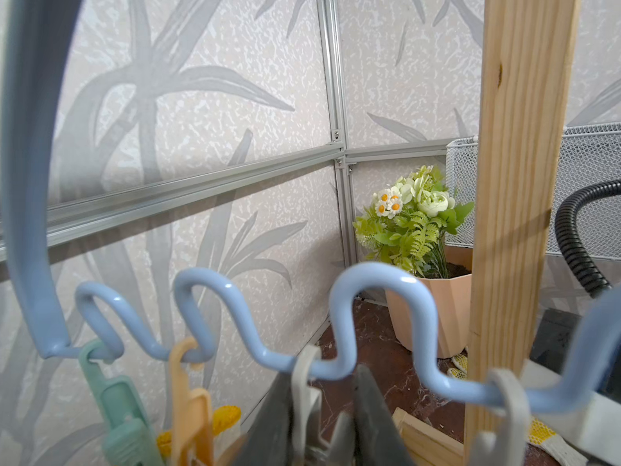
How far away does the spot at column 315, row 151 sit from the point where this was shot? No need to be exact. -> 0.55 m
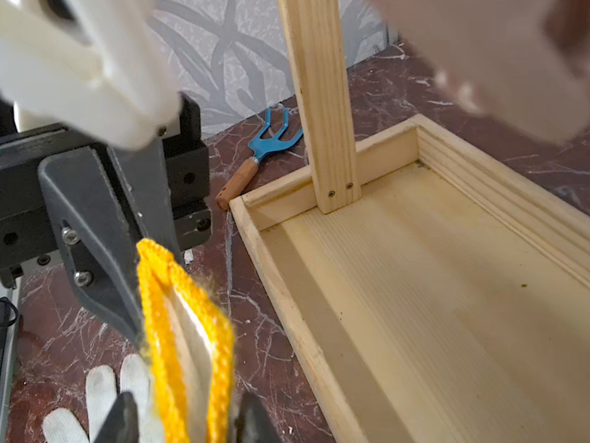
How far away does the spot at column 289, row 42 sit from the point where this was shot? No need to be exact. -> 0.36 m
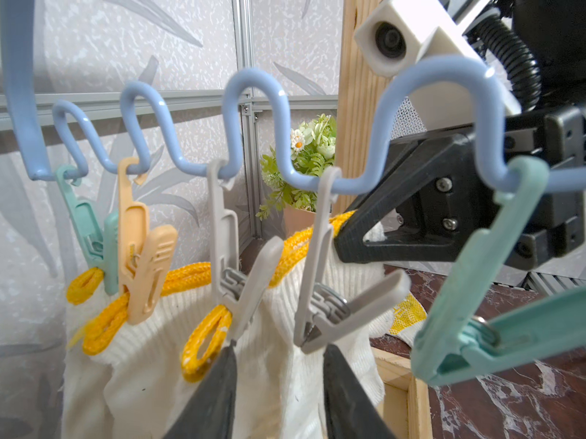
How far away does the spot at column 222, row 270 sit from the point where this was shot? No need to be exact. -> 0.10 m
